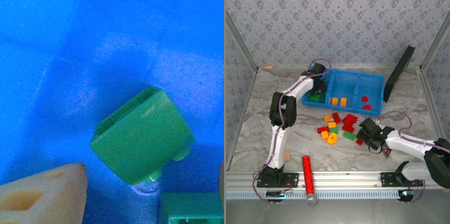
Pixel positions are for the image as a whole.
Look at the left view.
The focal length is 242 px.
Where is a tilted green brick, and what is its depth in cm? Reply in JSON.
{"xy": [143, 143], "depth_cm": 8.7}
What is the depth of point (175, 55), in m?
0.11
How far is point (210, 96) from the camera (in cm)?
11.4
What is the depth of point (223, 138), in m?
0.12
